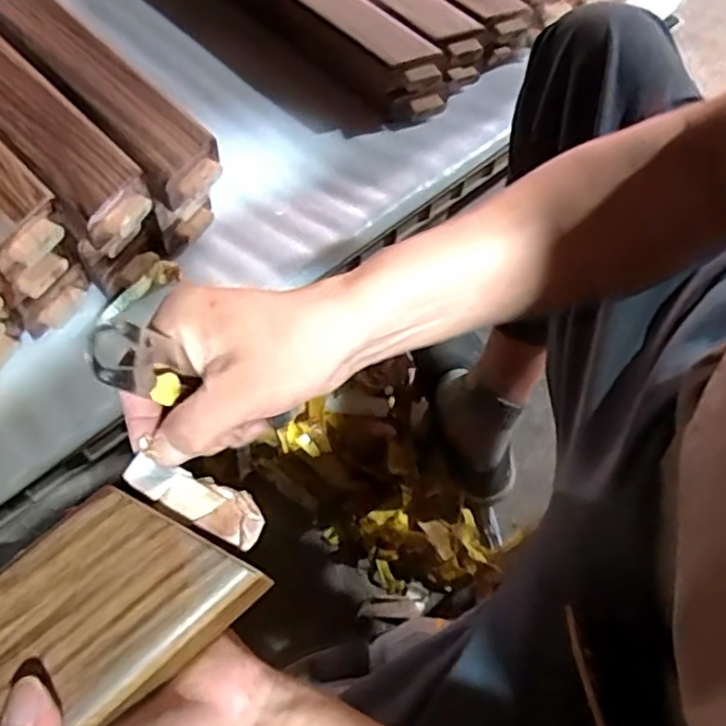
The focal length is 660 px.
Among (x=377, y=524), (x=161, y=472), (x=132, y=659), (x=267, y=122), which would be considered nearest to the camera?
(x=132, y=659)

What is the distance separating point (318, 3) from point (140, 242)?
555 millimetres

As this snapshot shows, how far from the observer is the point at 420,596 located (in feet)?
2.386

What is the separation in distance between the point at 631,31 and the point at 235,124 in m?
0.474

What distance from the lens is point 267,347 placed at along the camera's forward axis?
0.992ft

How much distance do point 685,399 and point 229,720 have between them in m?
0.284

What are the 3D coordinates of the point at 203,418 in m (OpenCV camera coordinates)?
(-0.070, 0.024, 0.292)

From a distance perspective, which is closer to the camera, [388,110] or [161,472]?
[161,472]

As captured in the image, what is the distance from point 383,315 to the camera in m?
0.327

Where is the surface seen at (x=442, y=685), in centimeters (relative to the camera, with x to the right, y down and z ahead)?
(4.3, 17.3, 35.4)

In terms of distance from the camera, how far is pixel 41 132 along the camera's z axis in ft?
2.141

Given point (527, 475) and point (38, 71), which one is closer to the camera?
point (38, 71)

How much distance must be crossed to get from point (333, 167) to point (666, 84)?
1.347ft

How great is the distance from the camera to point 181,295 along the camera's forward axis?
30.8 centimetres

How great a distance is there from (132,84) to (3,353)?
0.313m

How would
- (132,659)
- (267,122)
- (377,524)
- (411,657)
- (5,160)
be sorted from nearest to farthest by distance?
(132,659) < (411,657) < (5,160) < (377,524) < (267,122)

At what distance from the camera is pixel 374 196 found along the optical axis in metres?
0.773

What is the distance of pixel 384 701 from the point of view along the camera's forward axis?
1.174 feet

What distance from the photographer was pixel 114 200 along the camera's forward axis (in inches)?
24.40

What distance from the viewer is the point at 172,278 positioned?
2.307ft

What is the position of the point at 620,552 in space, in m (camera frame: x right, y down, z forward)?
(0.141, 0.104, 0.363)

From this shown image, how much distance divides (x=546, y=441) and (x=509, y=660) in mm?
538

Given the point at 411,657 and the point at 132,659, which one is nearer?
the point at 132,659
